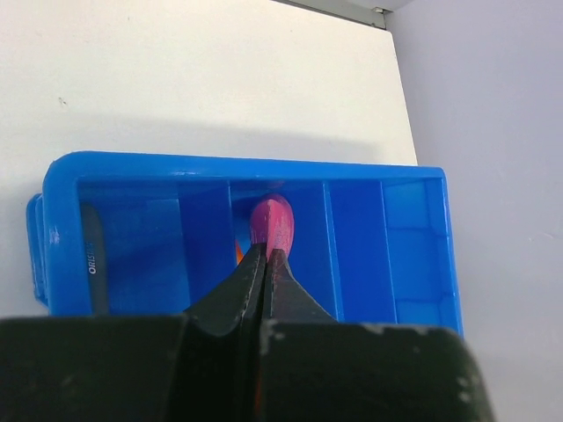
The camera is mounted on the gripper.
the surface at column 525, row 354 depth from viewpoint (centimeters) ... 51
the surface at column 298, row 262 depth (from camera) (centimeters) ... 27
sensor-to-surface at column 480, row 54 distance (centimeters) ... 46
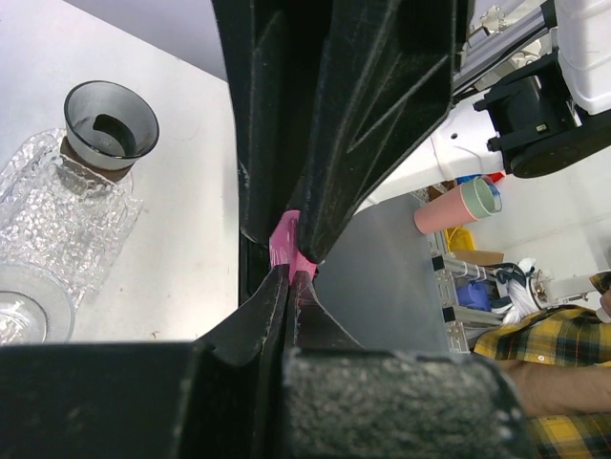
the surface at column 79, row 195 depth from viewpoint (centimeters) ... 41
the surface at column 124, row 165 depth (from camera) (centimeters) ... 36
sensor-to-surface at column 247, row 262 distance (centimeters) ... 53
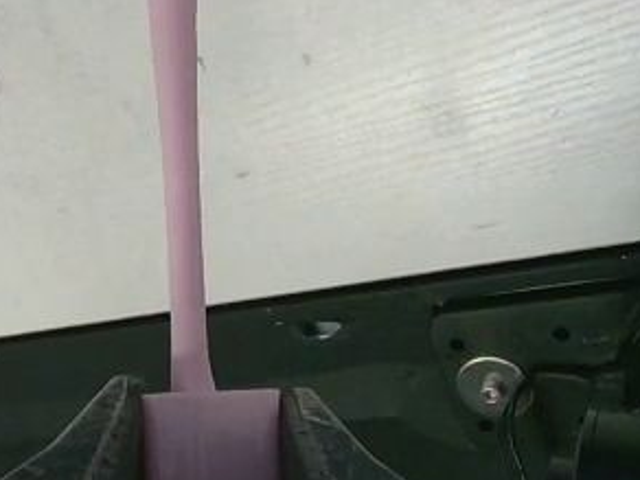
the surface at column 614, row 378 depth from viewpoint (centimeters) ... 31
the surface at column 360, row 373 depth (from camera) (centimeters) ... 38
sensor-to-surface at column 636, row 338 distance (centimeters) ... 30
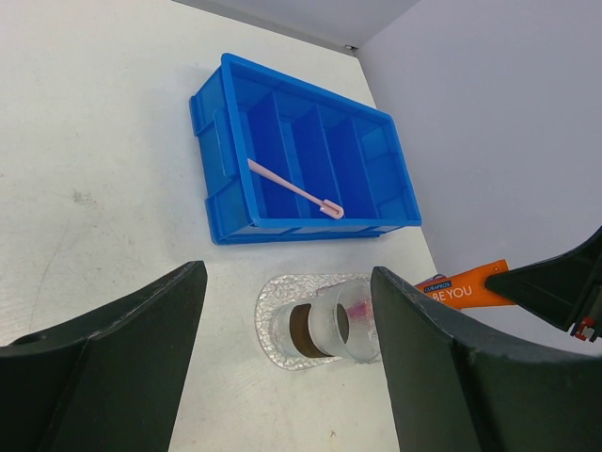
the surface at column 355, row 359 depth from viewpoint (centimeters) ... 36
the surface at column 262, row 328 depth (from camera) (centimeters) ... 43
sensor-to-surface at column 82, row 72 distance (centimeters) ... 37
